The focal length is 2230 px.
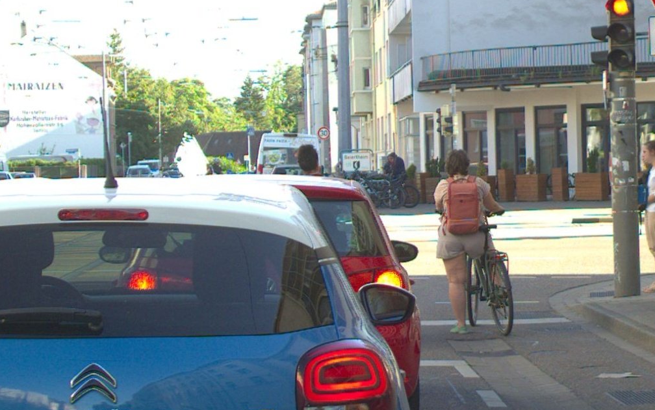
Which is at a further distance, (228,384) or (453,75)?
(453,75)

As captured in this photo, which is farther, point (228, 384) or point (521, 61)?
point (521, 61)

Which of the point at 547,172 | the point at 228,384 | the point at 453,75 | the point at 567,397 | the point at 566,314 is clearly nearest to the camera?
the point at 228,384

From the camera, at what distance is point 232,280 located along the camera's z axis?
19.0ft

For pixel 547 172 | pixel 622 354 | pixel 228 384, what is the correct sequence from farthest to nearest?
1. pixel 547 172
2. pixel 622 354
3. pixel 228 384

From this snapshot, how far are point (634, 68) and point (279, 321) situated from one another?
227 feet

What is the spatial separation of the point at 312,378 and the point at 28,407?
28.6 inches

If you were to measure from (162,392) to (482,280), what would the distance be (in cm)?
1488

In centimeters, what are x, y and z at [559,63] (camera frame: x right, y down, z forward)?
(769, -467, 7374)

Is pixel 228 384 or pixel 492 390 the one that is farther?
pixel 492 390

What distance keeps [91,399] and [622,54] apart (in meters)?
69.3

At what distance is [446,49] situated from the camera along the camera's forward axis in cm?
7392

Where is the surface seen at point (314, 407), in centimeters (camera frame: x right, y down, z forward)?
(-3, 51, 568)

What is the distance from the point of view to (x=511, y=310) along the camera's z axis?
2034 centimetres

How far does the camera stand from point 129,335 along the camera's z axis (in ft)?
18.6

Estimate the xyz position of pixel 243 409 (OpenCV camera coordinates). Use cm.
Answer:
(-21, 51, 567)

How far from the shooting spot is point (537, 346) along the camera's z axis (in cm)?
1921

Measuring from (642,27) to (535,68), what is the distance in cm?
705

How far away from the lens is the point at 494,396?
1497 centimetres

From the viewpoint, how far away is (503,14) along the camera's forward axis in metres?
73.7

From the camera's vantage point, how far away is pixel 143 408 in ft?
18.4

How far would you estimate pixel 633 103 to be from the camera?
6937 cm

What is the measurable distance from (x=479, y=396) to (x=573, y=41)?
5961 cm
